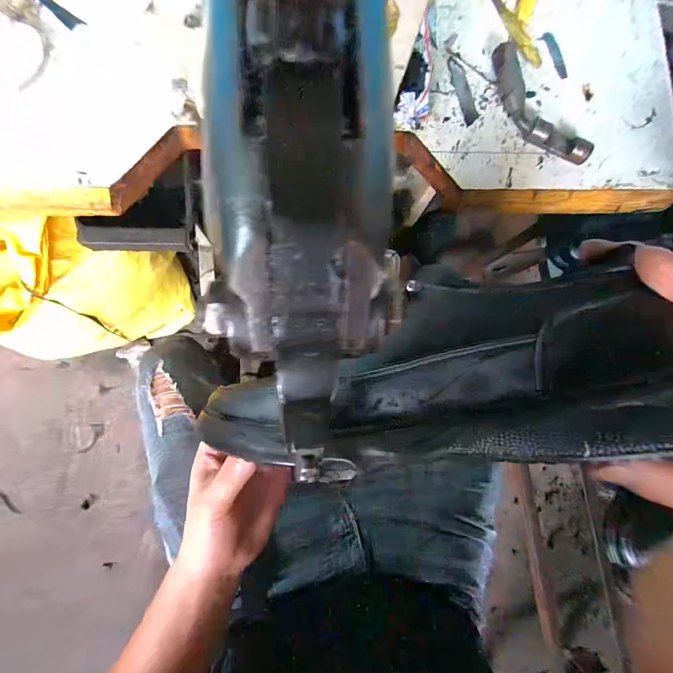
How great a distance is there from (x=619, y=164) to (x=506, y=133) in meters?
0.148

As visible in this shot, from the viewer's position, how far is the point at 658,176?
404 mm

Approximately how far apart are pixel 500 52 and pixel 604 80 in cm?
14.6

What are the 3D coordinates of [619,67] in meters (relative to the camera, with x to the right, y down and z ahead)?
(0.355, -0.338, 0.417)

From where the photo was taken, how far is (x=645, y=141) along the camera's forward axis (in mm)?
414

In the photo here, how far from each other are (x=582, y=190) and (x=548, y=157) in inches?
2.30

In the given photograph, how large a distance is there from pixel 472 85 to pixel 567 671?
0.604 m

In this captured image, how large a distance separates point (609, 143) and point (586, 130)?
3.2 centimetres

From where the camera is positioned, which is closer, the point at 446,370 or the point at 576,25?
the point at 446,370

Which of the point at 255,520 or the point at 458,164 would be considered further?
the point at 458,164

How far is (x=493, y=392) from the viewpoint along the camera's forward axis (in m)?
0.161

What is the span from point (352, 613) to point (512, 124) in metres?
0.578

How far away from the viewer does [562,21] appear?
0.410 metres

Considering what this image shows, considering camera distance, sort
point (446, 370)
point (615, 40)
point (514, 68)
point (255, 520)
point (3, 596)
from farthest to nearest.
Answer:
point (3, 596) → point (615, 40) → point (514, 68) → point (255, 520) → point (446, 370)

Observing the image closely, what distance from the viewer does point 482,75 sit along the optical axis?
0.398 m

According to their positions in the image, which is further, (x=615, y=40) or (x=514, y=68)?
(x=615, y=40)

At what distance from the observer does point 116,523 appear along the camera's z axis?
1042 mm

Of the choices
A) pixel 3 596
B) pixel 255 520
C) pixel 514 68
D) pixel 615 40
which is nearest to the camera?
pixel 255 520

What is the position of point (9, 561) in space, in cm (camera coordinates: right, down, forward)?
(-97.4, 66.9, 98.9)

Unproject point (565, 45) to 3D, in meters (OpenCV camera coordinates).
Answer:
(0.286, -0.363, 0.413)

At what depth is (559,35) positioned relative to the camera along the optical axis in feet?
1.354

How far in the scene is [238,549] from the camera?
272 millimetres

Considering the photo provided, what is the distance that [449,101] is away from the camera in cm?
39.1
